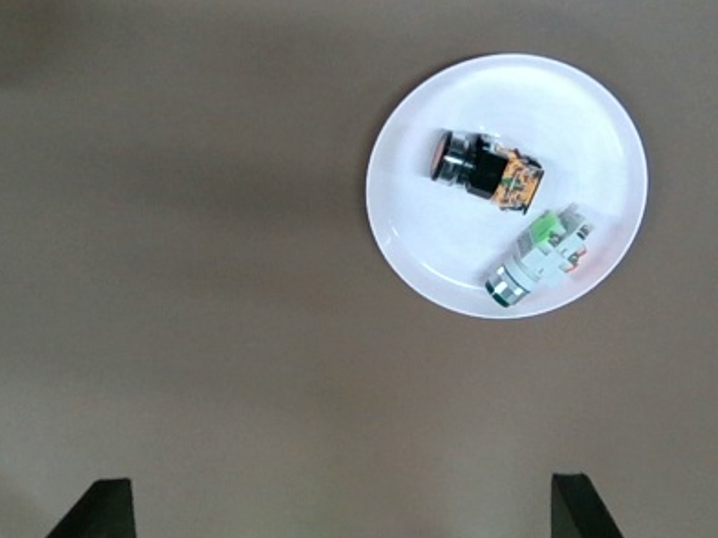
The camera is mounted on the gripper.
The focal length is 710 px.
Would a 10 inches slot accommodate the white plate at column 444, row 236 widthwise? Yes
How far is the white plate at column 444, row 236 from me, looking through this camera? 497 millimeters
